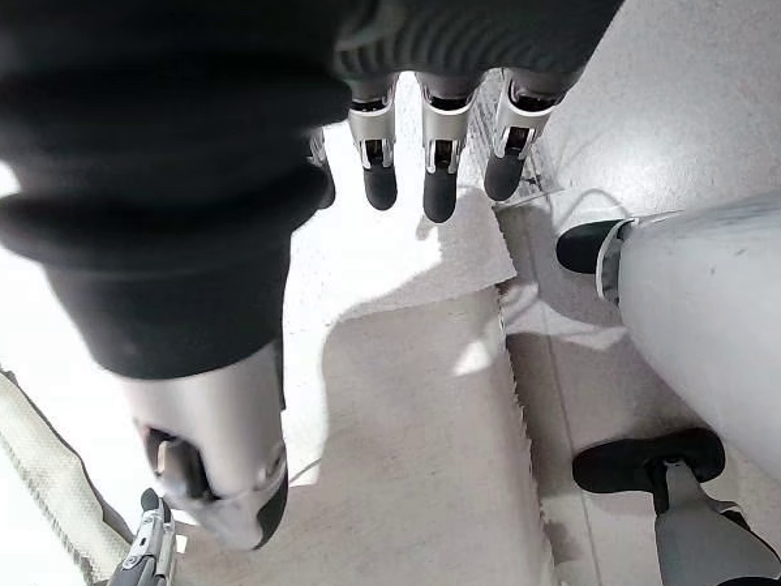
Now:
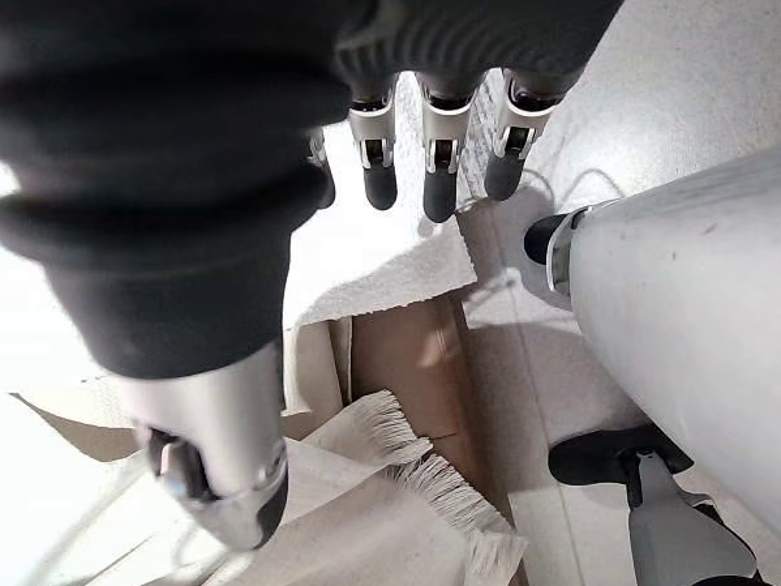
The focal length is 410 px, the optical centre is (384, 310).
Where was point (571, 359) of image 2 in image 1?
[599, 366]
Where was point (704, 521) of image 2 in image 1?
[731, 526]
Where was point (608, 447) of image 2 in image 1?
[634, 455]
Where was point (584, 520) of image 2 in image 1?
[606, 527]
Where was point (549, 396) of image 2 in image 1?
[575, 402]
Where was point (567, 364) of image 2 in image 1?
[595, 371]
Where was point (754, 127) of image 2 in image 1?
out of view
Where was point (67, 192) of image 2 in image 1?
on the gripper
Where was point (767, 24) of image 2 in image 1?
out of view
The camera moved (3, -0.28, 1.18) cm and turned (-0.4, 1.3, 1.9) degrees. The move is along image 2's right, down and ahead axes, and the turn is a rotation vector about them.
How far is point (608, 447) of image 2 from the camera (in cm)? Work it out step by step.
Match in image 1: (634, 455)
Lens distortion: small
Without the rotation = (634, 455) rotated by (0.4, -1.3, -1.9) degrees = (625, 442)
Disparity in x = 625 − 608 = 17 px
Pixels from centre = 625 − 384 = 241 px
Depth = (focal length × move right − pixels from centre × move ahead) ÷ disparity = (410 × 3 − 241 × 1.18) ÷ 17 = (1230 − 284.38) ÷ 17 = 945.62 ÷ 17 = 55.6 cm
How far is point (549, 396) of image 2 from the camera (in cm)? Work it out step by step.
Match in image 1: (575, 402)
Lens distortion: small
Without the rotation = (575, 402) rotated by (0.4, -1.3, -1.9) degrees = (566, 392)
Disparity in x = 566 − 549 = 17 px
Pixels from centre = 566 − 384 = 182 px
Depth = (focal length × move right − pixels from centre × move ahead) ÷ disparity = (410 × 3 − 182 × 1.18) ÷ 17 = (1230 − 214.76) ÷ 17 = 1015.24 ÷ 17 = 59.7 cm
